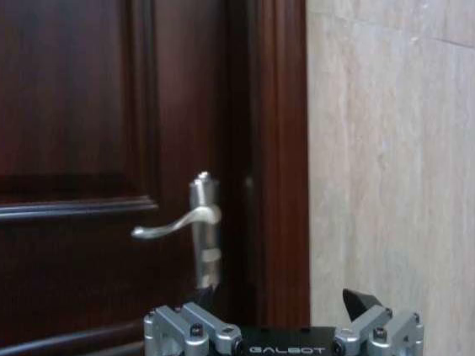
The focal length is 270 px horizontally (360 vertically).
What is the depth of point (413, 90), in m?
0.47
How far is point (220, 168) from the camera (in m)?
0.46
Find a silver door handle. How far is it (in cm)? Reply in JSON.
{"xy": [209, 215], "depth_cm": 44.2}
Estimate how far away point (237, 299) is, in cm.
46.4
